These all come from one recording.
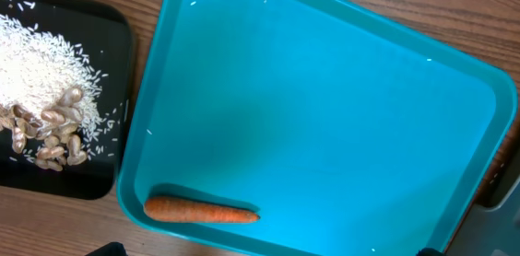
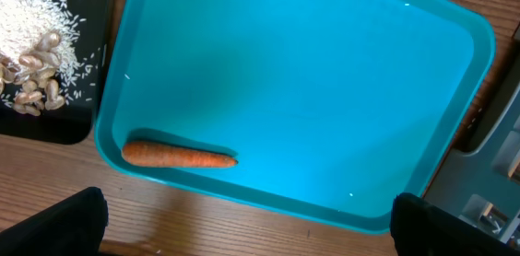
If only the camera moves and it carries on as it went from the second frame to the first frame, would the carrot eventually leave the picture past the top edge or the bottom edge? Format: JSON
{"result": "the bottom edge"}
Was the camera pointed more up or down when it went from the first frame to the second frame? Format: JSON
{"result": "down"}
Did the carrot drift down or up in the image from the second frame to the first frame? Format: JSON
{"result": "down"}
